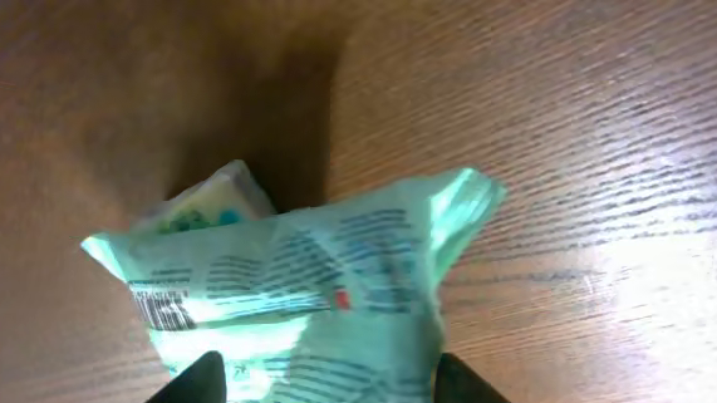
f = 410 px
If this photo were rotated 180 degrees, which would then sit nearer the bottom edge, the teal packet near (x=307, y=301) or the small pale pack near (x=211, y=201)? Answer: the small pale pack
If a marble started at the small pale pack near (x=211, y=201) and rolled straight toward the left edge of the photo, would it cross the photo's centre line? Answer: no
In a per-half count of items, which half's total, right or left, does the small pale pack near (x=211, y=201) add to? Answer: left
